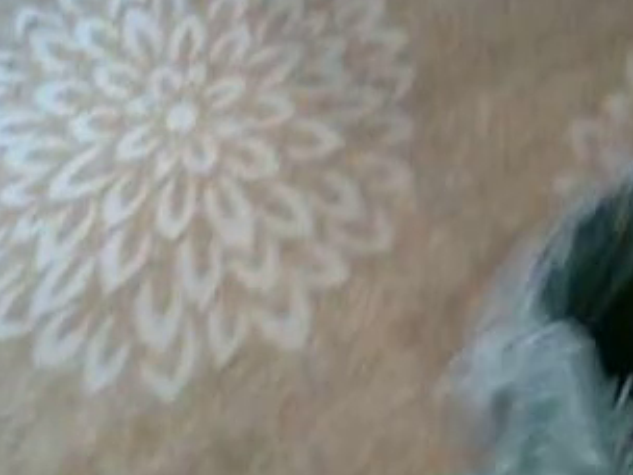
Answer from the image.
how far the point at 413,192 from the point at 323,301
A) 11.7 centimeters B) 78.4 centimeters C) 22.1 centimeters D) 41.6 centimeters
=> A)
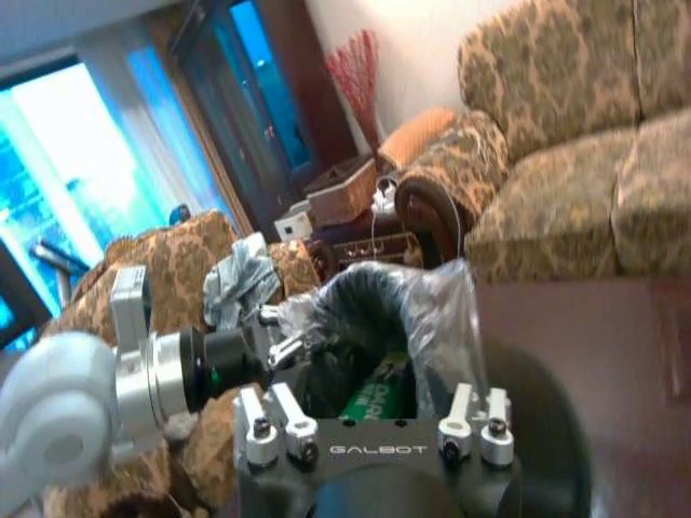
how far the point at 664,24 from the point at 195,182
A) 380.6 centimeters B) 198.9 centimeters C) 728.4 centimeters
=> A)
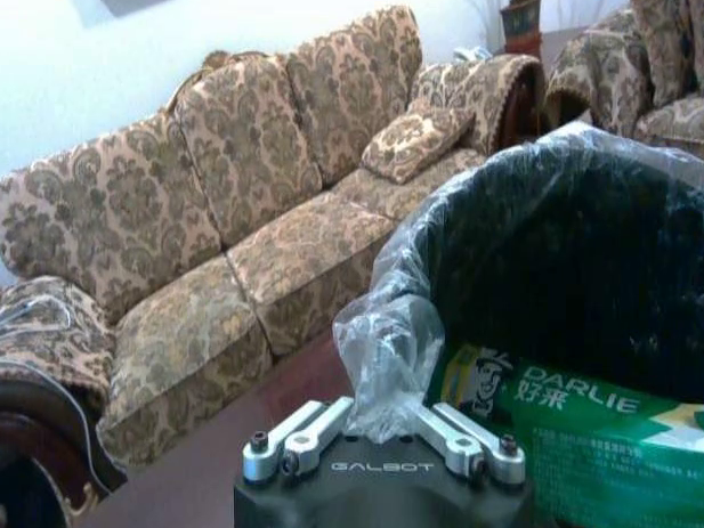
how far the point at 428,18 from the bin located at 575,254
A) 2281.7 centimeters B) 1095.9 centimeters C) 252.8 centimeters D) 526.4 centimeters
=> C)
